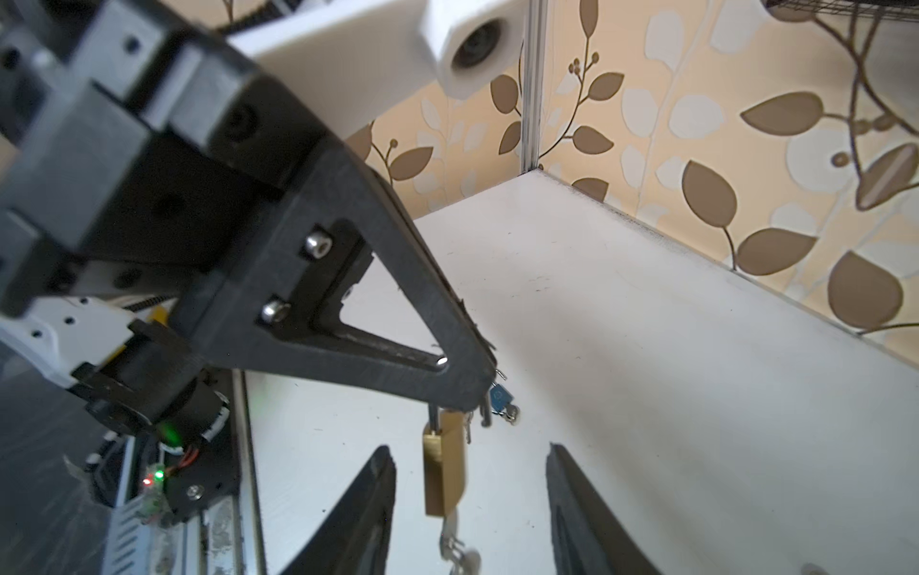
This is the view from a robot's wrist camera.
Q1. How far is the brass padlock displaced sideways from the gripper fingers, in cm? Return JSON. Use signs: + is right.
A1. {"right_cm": -0.8}

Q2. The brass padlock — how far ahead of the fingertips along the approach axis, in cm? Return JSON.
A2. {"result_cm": 0.7}

